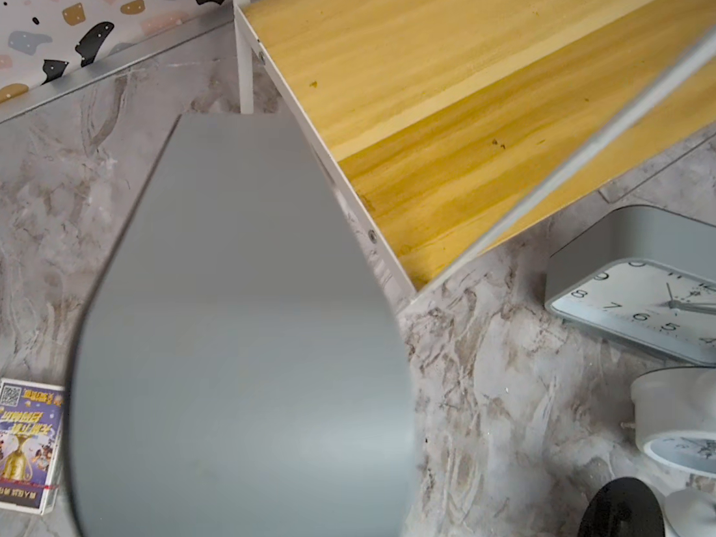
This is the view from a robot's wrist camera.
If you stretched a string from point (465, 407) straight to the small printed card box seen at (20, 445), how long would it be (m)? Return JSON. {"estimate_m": 0.354}
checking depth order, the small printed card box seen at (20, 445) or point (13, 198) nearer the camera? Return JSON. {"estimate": "small printed card box seen at (20, 445)"}
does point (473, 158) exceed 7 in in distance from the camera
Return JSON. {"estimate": true}
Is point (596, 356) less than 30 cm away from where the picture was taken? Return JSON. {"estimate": false}
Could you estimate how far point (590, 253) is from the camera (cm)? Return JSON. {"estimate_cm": 37.0}
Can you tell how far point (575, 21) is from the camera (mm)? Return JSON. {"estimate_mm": 313}
